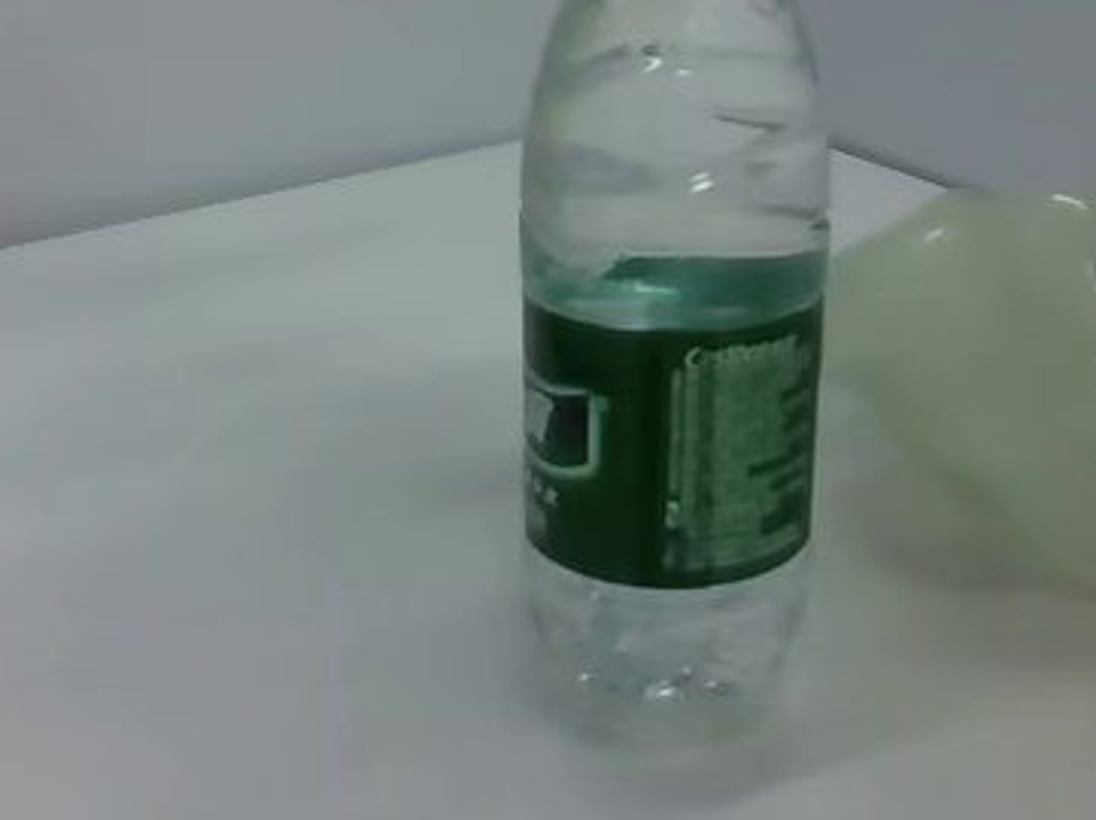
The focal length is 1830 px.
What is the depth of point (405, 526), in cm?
51.2
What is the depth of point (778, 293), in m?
0.351
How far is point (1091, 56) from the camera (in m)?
0.661
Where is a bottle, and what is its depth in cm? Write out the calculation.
Location: (678, 156)
Endpoints: (523, 247), (827, 247)
Span in the image = 827 - 523 = 304 px
Real span ≈ 5.9 cm
Depth = focal length * real span / span in the image = 1830 * 5.9 / 304 = 35.5 cm
